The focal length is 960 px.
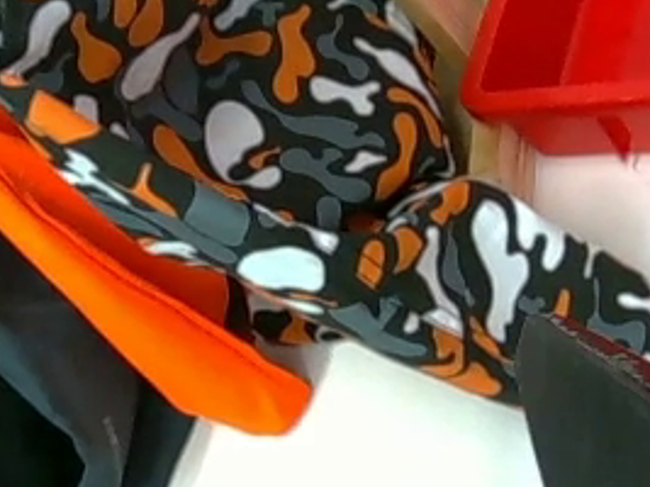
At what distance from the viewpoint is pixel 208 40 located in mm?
418

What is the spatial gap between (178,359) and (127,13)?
0.199 meters

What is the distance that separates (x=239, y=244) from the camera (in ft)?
1.266

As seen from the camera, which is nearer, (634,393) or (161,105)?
(634,393)

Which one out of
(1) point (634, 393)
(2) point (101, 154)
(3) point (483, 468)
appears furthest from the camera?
(3) point (483, 468)

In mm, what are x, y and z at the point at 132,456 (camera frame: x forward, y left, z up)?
(612, 122, -132)

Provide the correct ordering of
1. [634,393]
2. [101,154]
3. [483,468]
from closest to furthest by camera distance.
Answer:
[634,393] → [101,154] → [483,468]

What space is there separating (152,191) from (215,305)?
0.180m

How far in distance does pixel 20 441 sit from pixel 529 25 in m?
0.391

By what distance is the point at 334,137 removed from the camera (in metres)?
0.440

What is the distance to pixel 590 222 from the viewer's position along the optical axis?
0.535m

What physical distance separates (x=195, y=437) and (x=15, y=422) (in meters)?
0.119

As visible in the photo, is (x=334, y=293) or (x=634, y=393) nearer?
(x=634, y=393)

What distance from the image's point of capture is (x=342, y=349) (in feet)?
1.950

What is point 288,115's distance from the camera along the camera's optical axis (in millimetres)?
433

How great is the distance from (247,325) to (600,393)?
1.563 ft

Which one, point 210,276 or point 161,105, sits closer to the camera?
point 161,105

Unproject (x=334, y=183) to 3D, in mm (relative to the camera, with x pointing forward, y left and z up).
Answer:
(437, -5, 31)

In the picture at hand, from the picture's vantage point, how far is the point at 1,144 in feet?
1.414

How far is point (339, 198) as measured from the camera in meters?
0.438

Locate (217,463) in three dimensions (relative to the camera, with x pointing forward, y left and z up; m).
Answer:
(0.611, 0.067, -0.135)

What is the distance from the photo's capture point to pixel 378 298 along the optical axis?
40.8cm

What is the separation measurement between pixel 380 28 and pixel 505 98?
9.0 centimetres
